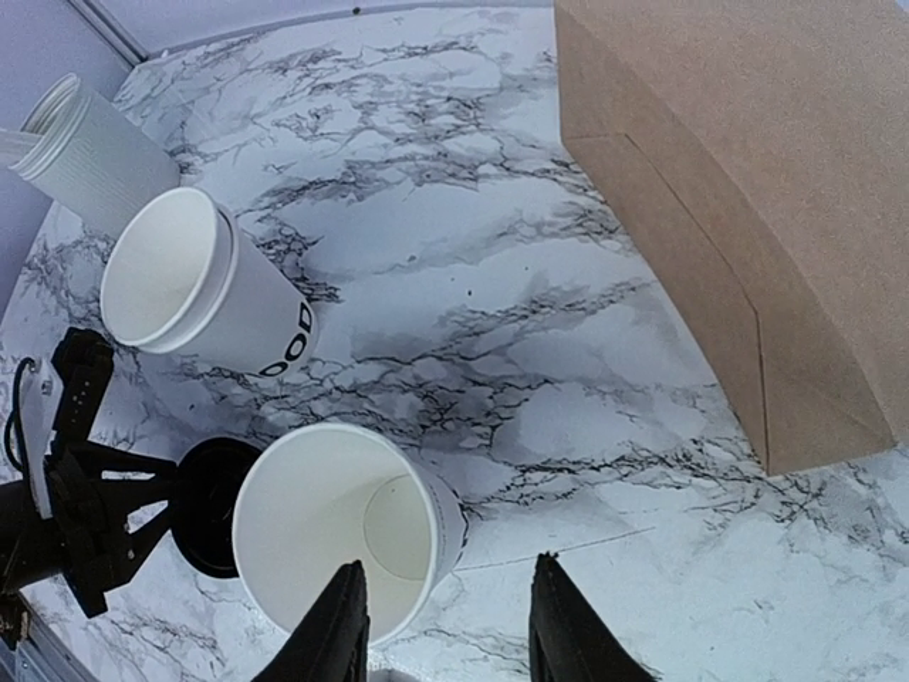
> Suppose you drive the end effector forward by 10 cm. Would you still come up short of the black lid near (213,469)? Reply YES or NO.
YES.
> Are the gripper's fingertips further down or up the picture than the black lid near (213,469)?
Down.
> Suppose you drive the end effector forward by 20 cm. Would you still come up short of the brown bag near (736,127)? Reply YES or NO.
NO.
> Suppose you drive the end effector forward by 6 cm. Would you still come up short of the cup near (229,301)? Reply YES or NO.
YES.
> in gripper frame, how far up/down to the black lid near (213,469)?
Down by 11.7 cm.
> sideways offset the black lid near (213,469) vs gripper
Left by 15.0 cm.
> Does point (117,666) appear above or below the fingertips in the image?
Below.
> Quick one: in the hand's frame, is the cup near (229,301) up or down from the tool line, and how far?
Up by 0.5 cm.
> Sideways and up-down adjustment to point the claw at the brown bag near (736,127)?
Right by 12.0 cm, then up by 9.3 cm.
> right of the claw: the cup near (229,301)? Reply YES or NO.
NO.
